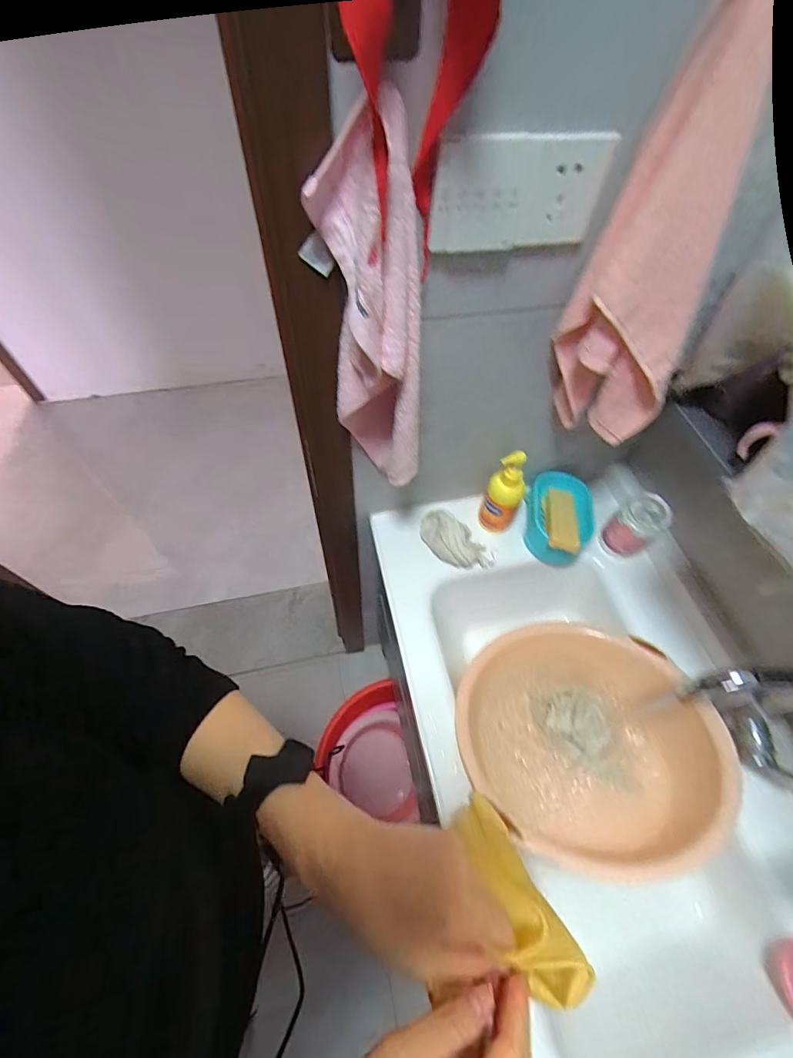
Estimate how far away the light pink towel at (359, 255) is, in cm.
47.0
